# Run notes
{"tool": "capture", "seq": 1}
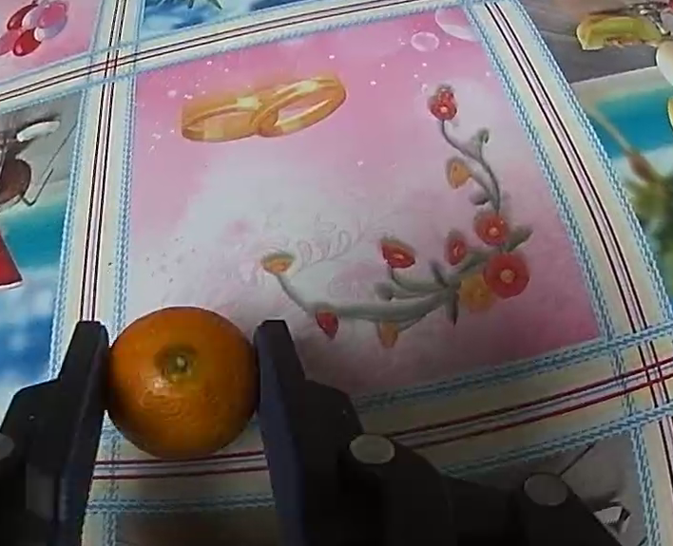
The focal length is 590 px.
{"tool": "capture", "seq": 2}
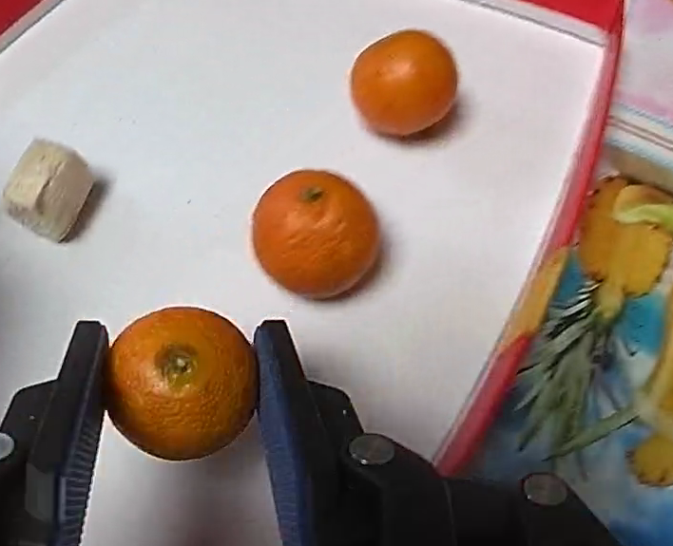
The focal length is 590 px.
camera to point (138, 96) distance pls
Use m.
0.206 metres, roughly.
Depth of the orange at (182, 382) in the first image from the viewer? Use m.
0.102 metres or so.
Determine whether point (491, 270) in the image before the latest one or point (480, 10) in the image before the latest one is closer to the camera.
Point (491, 270) in the image before the latest one.
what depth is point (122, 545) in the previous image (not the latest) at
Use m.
Its depth is about 0.122 metres.
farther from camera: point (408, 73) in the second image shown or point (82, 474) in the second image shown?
It would be point (408, 73) in the second image shown.
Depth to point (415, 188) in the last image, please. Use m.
Looks like 0.178 metres.
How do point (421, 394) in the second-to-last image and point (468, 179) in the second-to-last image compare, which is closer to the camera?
Point (421, 394) in the second-to-last image is the nearer one.
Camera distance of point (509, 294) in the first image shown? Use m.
Maybe 0.144 metres.
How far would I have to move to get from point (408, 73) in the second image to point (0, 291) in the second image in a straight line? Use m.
That's roughly 0.144 metres.
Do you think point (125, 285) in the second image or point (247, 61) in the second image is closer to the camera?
Point (125, 285) in the second image is nearer.
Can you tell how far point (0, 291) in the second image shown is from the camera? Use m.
Somewhere near 0.164 metres.
